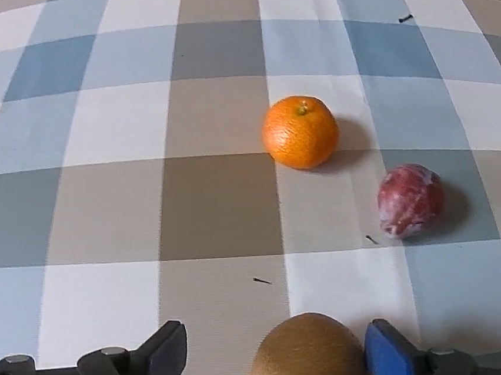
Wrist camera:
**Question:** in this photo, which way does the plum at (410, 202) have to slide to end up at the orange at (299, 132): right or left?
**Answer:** left

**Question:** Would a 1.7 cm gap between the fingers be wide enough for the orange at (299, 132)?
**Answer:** No

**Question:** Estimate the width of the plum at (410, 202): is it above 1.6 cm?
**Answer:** Yes

